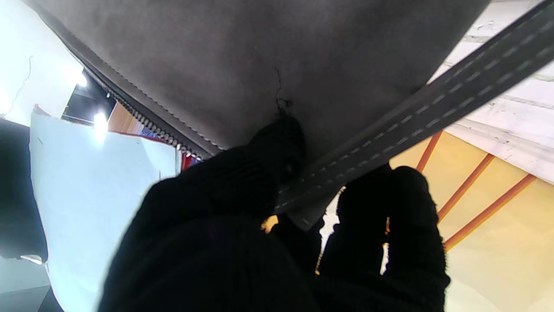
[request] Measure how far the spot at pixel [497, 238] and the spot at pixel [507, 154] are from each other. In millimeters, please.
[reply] Roughly 134 mm in a straight line.
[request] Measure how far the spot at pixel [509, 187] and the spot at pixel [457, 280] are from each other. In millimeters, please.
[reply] Roughly 178 mm in a straight line.
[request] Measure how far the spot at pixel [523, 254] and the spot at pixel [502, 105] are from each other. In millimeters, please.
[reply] Roughly 253 mm in a straight line.
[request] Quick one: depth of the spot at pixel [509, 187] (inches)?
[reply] About 15.3 in from the camera.
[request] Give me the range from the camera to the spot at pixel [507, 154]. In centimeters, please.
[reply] It's 37.4 cm away.
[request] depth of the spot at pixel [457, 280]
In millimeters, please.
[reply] Around 371 mm.
